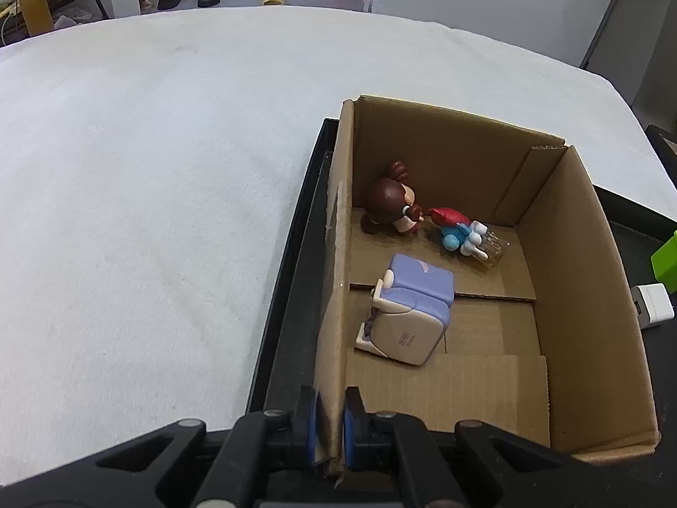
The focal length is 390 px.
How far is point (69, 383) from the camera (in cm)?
21.1
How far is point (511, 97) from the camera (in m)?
0.40
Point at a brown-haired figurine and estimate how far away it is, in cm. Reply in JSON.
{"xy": [388, 201], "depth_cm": 23.1}
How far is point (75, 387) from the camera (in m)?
0.21
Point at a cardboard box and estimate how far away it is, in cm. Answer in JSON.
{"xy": [540, 355], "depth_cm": 22.9}
